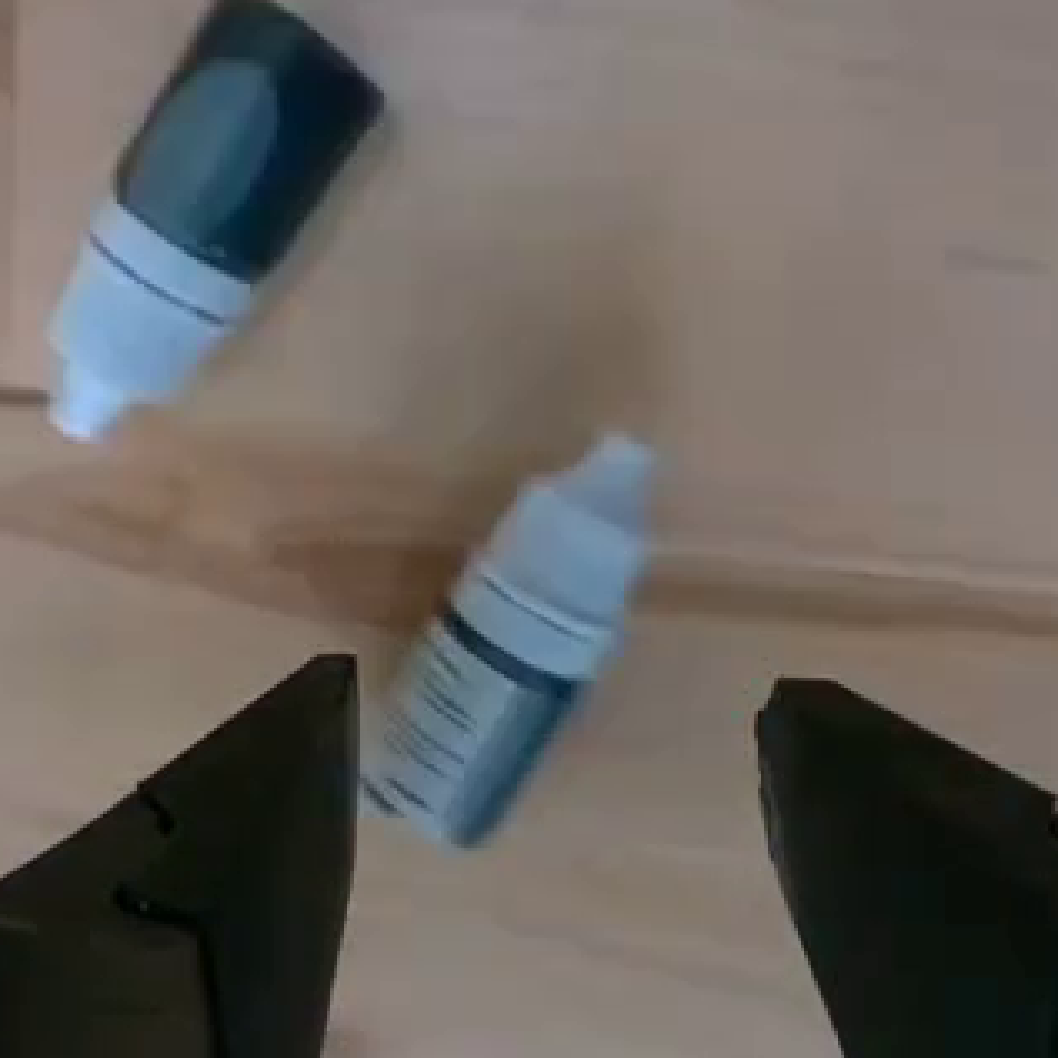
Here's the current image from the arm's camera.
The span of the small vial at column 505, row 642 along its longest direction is 1.9 inches.
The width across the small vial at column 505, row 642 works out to 0.7 inches.
